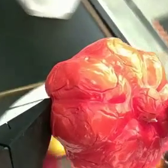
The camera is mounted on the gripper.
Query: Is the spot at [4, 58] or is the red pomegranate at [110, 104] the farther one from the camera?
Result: The spot at [4, 58]
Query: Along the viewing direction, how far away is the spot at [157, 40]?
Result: 1667 mm
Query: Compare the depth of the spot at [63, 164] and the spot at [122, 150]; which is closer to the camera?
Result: The spot at [122, 150]
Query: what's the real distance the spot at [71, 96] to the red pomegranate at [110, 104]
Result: 19 mm
